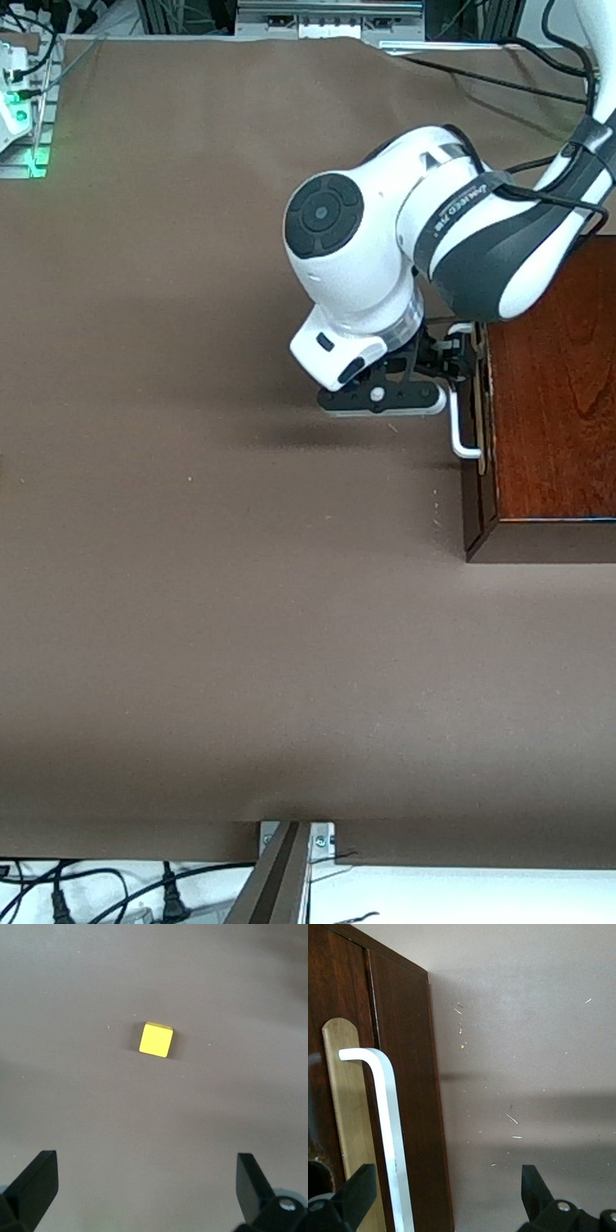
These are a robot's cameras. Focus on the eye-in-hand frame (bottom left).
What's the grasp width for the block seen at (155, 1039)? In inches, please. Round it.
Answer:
2
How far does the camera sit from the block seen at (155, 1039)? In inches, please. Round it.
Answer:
21
